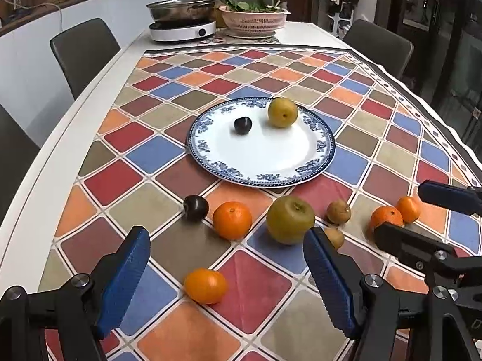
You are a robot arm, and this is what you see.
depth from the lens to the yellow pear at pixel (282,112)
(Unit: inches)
The depth is 14.8 in.
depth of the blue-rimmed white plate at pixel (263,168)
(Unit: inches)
The depth is 13.0 in.
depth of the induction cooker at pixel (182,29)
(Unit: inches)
The depth is 29.7 in.
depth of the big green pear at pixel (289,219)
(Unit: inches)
The depth is 8.9 in.
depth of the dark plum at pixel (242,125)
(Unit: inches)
The depth is 14.9 in.
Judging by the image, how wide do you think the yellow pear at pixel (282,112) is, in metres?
I'd say 0.048 m.
